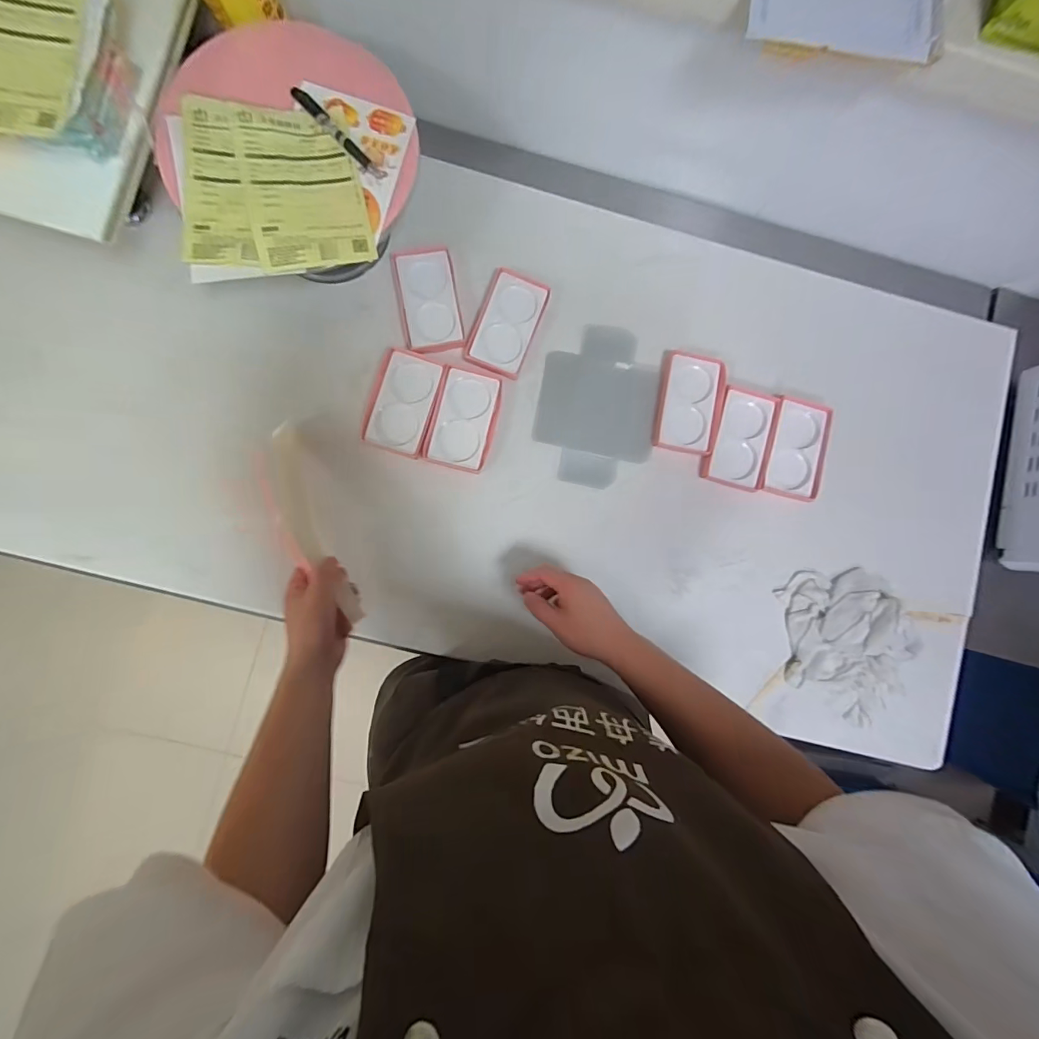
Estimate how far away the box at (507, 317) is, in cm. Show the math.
Edge pixels: (525, 277), (487, 369)
Actual span across the line of sight ≈ 14.5 cm
Apparent span = √((525 − 487)² + (369 − 277)²) = 100 px
Focal length ≈ 450 px
Depth = focal length × actual span / apparent span = 450 × 14.5 / 100 = 65.2 cm
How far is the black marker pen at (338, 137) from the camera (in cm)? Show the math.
Edge pixels: (292, 87), (380, 178)
Actual span across the line of sight ≈ 14.6 cm
Apparent span = √((380 − 292)² + (178 − 87)²) = 127 px
Depth = focal length × actual span / apparent span = 450 × 14.6 / 127 = 51.7 cm
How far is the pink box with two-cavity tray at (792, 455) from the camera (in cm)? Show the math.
Edge pixels: (809, 401), (789, 498)
Actual span across the line of sight ≈ 14.9 cm
Apparent span = √((809 − 789)² + (498 − 401)²) = 99 px
Depth = focal length × actual span / apparent span = 450 × 14.9 / 99 = 67.7 cm
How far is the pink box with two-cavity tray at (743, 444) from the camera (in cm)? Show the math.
Edge pixels: (752, 390), (726, 485)
Actual span across the line of sight ≈ 14.6 cm
Apparent span = √((752 − 726)² + (485 − 390)²) = 98 px
Depth = focal length × actual span / apparent span = 450 × 14.6 / 98 = 67.0 cm
